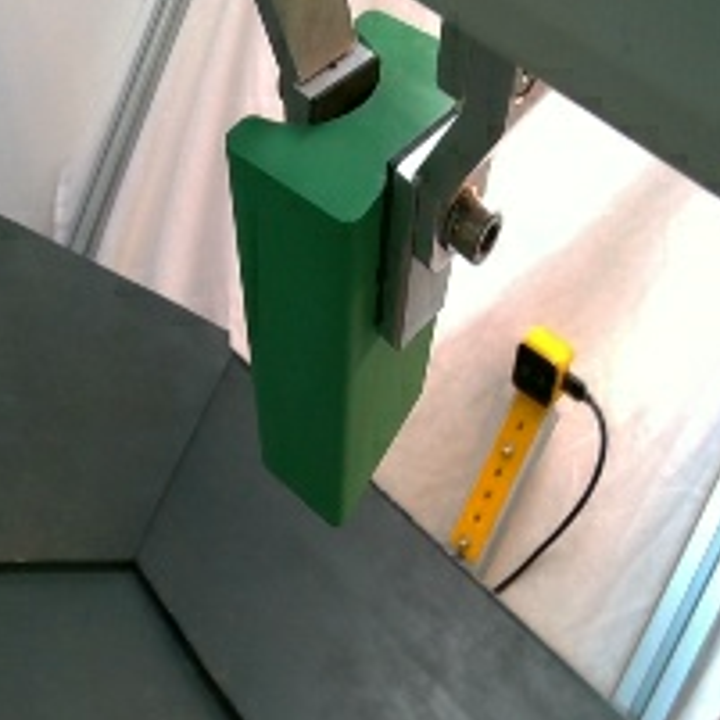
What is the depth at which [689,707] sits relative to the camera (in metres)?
0.456

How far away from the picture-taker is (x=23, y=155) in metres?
0.906

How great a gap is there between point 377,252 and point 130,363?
450 mm

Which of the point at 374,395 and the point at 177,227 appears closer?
the point at 374,395

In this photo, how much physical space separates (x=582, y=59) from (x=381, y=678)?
41.8cm

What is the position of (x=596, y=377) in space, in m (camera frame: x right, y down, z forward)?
(0.230, 0.014, 0.556)

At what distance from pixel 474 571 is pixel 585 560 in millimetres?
104

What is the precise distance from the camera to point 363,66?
0.135m

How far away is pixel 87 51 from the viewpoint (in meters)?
0.940

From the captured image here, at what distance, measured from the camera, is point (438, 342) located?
2.042ft

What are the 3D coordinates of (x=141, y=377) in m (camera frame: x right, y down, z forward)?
(-0.210, 0.013, 0.528)

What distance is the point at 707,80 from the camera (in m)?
0.060

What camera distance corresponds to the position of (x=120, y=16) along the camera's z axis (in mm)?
966

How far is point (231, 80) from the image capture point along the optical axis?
891mm

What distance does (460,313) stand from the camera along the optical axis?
0.618m

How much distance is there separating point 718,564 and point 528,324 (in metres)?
0.229

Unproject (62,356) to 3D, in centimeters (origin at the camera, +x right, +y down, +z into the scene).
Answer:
(-24.9, -0.2, 45.7)

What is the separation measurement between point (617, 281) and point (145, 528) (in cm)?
48.6

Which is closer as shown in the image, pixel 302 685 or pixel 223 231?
pixel 302 685

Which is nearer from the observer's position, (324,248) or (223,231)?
(324,248)

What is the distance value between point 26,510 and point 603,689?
501 mm

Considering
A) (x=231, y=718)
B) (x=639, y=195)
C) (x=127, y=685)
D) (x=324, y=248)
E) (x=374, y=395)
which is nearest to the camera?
(x=324, y=248)

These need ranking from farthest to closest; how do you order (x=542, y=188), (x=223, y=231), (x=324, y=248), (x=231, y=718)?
(x=223, y=231) > (x=542, y=188) > (x=231, y=718) > (x=324, y=248)
